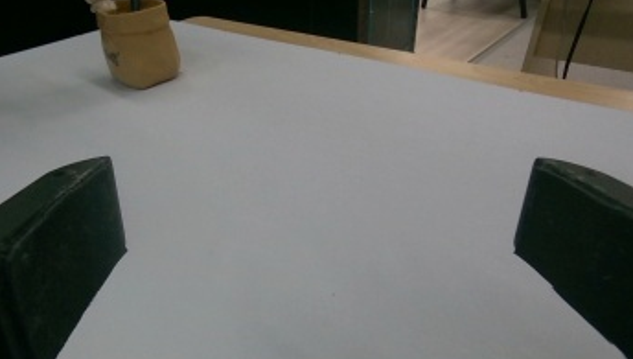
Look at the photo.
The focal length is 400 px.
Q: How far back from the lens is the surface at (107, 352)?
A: 0.173m
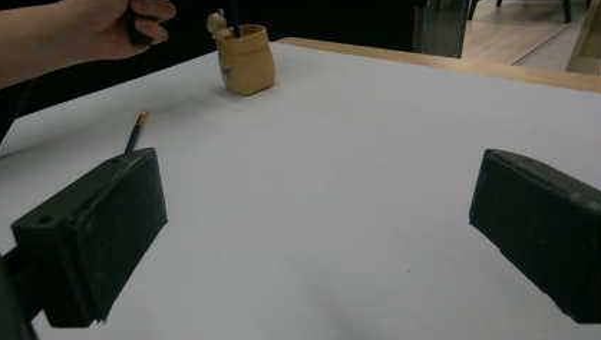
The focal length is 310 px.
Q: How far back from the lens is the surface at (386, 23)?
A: 1.436m
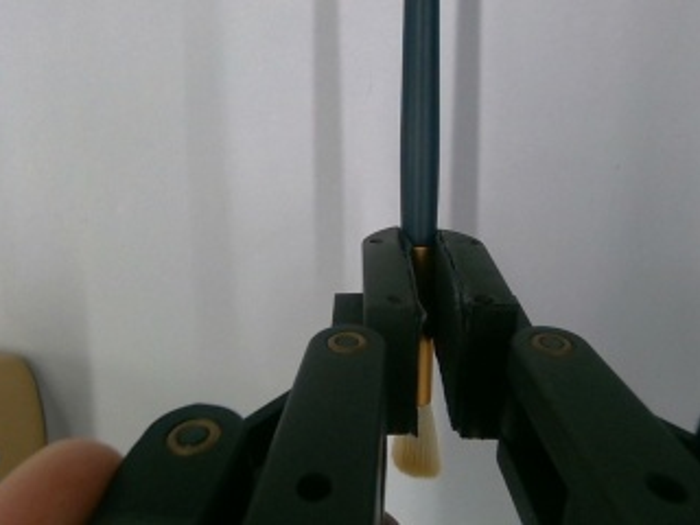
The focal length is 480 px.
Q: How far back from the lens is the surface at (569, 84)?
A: 0.136m
